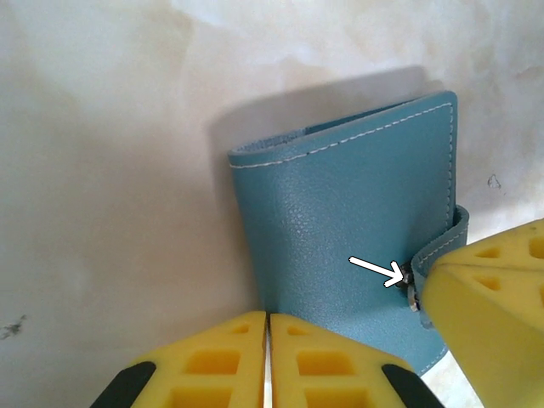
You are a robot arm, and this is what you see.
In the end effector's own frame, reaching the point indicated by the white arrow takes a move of 41 mm right, 6 mm up and 16 mm forward.
